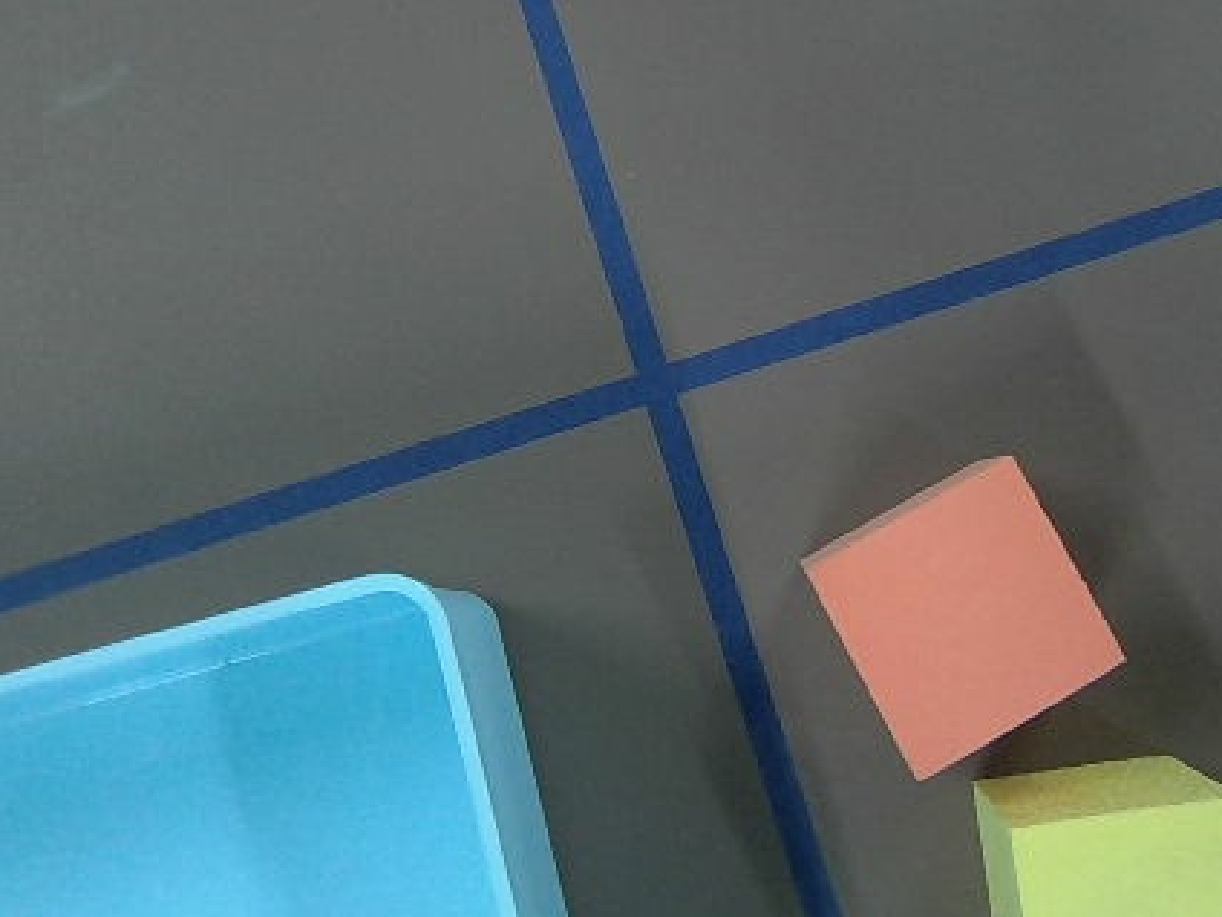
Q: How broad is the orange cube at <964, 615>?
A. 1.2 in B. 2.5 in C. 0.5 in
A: B
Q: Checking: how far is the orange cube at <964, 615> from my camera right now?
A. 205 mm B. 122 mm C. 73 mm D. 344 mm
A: D
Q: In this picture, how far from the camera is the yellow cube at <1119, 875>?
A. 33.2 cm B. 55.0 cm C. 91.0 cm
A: A
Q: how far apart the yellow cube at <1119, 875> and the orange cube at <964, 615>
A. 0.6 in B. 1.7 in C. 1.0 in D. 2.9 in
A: D
